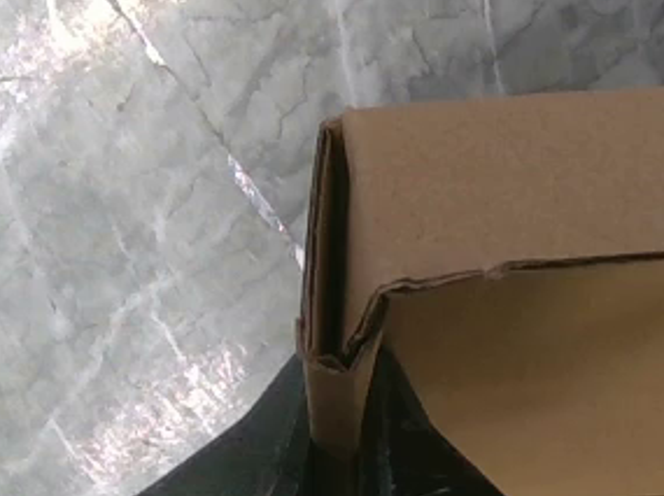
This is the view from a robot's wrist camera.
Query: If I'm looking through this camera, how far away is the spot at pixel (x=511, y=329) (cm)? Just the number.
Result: 16.0
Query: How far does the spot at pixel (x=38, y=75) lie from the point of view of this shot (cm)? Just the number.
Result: 18.0
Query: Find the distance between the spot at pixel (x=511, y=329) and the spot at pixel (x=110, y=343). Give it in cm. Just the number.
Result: 8.6
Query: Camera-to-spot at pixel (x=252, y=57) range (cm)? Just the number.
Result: 17.9
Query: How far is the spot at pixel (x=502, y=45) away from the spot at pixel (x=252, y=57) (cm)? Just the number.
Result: 4.9
